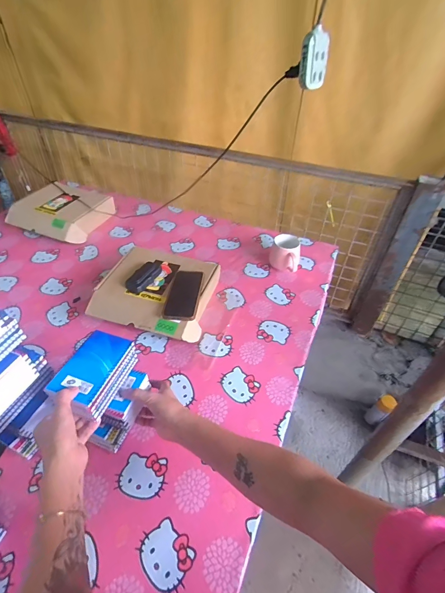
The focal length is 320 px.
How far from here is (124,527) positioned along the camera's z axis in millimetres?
525

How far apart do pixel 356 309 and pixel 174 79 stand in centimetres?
121.9

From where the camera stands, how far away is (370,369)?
1.53 m

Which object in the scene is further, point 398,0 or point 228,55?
point 228,55

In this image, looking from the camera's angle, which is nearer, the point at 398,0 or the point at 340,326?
the point at 398,0

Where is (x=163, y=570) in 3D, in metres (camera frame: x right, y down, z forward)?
(-0.091, 0.421, 0.486)

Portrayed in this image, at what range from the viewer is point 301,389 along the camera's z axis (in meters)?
1.78

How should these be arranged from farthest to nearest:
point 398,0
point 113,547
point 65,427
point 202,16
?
1. point 202,16
2. point 398,0
3. point 113,547
4. point 65,427

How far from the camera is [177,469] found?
0.59m

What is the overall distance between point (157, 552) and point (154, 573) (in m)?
0.03

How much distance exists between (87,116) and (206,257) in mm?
1094

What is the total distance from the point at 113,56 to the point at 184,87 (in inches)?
13.41

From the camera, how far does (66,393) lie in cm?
47.3

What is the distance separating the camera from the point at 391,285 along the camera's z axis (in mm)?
1226

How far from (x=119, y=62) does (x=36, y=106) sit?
1.922 feet

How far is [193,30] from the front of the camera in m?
1.17

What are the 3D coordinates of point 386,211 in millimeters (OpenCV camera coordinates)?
(534, -277, 1030)

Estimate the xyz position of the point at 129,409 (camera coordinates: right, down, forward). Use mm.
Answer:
(-163, 197, 553)

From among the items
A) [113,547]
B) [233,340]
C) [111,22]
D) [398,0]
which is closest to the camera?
[113,547]

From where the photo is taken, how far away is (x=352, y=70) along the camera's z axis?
1.06 metres

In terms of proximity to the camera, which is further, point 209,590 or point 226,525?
point 226,525

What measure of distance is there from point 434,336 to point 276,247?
91.0cm

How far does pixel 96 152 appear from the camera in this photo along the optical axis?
137.3 centimetres
